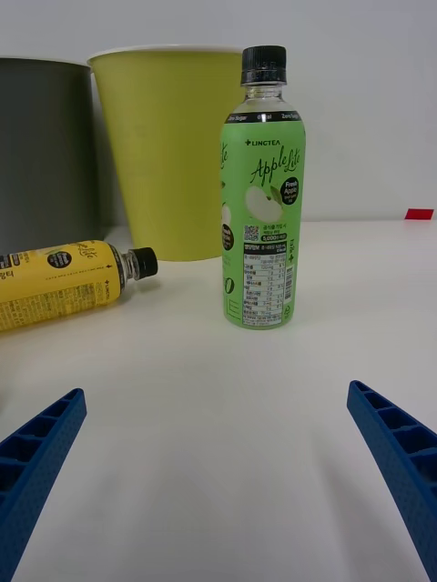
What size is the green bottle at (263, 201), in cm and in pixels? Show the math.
Actual span ~ 20.4 cm
Endpoints: (263, 46), (263, 328)
Span in pixels = 328 - 46 = 282 px
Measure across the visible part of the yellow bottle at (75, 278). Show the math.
Actual span ~ 6.2 cm
Endpoints: (70, 243), (80, 310)
Span in pixels = sqrt((80 - 70)**2 + (310 - 243)**2) = 68 px
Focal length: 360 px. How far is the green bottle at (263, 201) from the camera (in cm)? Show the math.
Depth = focal length * actual span / span in pixels = 360 * 20.4 / 282 = 26.0 cm
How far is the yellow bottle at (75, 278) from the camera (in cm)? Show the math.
Depth = focal length * actual span / span in pixels = 360 * 6.2 / 68 = 32.8 cm
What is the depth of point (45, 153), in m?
0.420
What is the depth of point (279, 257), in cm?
27.5
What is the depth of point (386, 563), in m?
0.146
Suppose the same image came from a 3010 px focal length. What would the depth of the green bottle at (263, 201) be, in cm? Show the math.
Depth = focal length * actual span / span in pixels = 3010 * 20.4 / 282 = 217.7 cm
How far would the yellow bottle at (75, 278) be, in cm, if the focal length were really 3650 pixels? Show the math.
Depth = focal length * actual span / span in pixels = 3650 * 6.2 / 68 = 332.8 cm
